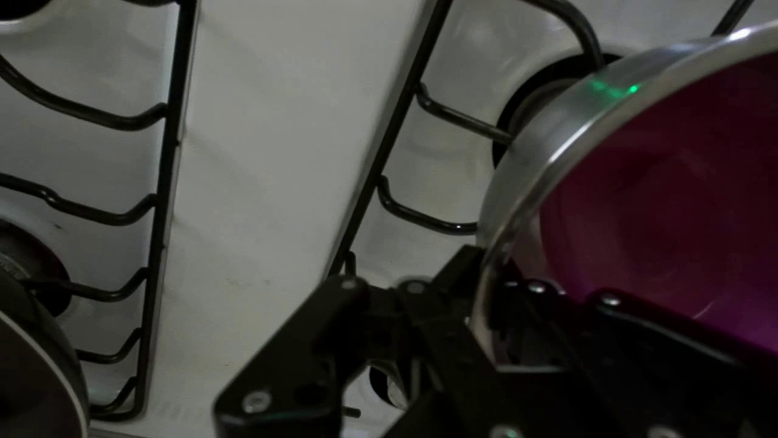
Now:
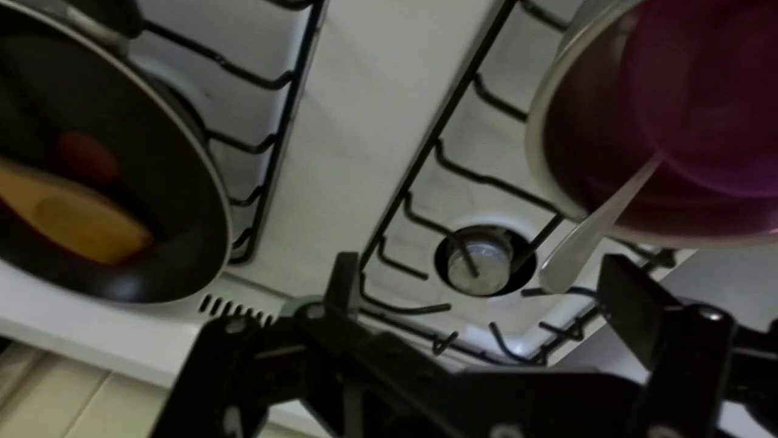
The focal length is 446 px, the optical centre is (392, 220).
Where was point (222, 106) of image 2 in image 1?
[77, 238]
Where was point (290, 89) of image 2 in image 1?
[155, 214]
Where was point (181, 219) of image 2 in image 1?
[30, 387]
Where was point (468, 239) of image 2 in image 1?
hidden
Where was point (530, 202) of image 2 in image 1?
hidden
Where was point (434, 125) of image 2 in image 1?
[342, 237]
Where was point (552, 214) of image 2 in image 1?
hidden
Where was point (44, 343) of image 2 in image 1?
out of view
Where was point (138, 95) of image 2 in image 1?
out of view
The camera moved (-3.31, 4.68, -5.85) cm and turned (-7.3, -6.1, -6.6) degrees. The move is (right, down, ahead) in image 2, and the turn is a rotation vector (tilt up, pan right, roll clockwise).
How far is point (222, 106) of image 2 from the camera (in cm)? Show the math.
Same point in image 1: (77, 238)
Lens distortion: small
Corrected for the turn = (77, 238) rotated by (7.3, 6.1, 6.6) degrees = (144, 150)
Disparity in x = 144 - 222 = -78 px
Pixels from centre = 144 - 392 = -248 px
Depth = (focal length * move right - pixels from centre * move ahead) / disparity = (446 * (-3.31) - (-248) * (-5.85)) / (-78) = (-1476.26 - 1450.8) / (-78) = -2927.06 / (-78) = 37.5 cm
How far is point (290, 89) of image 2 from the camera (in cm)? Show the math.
Same point in image 1: (155, 214)
Lens distortion: small
Corrected for the turn = (155, 214) rotated by (7.3, 6.1, 6.6) degrees = (215, 135)
Disparity in x = 215 - 290 = -75 px
Pixels from centre = 215 - 392 = -177 px
Depth = (focal length * move right - pixels from centre * move ahead) / disparity = (446 * (-3.31) - (-177) * (-5.85)) / (-75) = (-1476.26 - 1035.45) / (-75) = -2511.71 / (-75) = 33.5 cm
